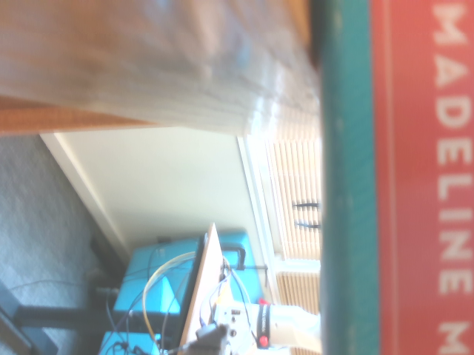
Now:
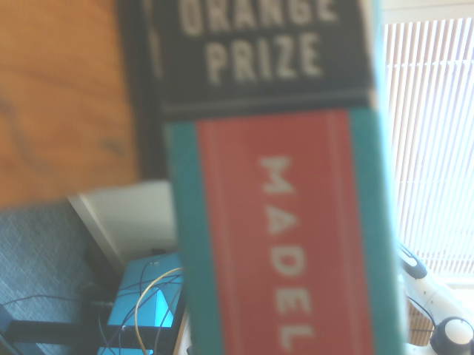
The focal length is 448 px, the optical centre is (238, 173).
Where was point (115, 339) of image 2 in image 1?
[122, 324]
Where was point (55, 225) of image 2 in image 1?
[61, 212]
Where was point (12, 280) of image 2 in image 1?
[19, 266]
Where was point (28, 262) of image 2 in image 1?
[35, 248]
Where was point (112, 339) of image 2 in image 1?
[119, 323]
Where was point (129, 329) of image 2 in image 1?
[137, 314]
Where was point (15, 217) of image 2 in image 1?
[22, 203]
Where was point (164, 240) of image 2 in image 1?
[169, 228]
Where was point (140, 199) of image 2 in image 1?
[146, 187]
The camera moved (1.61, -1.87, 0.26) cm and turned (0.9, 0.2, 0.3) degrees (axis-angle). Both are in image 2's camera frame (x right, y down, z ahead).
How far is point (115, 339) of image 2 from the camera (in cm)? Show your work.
Match in image 1: (122, 324)
Lens distortion: small
Without the rotation = (122, 324) rotated by (-0.9, -0.2, -0.3) degrees = (121, 333)
Shift in x = 121 − 115 = 6 px, too small to triangulate
Estimated depth ≈ 143.9 cm
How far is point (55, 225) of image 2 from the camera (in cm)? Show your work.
Match in image 1: (61, 212)
Lens distortion: small
Without the rotation = (61, 212) rotated by (-0.9, -0.2, -0.3) degrees = (59, 220)
Shift in y = 220 − 225 = -5 px, too small to triangulate
Estimated depth ≈ 187.7 cm
